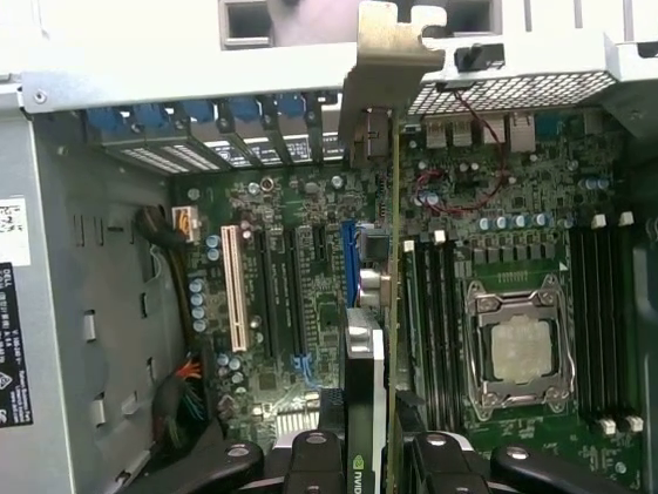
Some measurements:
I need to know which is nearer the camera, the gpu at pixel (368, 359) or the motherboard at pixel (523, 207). The gpu
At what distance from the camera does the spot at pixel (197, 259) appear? 32.6 cm
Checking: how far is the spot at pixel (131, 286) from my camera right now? 25.7 cm
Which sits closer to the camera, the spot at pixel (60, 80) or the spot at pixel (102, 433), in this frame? The spot at pixel (60, 80)
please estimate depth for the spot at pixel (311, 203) 32.8 cm
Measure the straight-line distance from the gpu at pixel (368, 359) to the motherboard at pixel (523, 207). 24.5 cm
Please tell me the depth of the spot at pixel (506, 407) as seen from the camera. 32.9 cm
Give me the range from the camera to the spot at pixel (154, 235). 26.4 cm
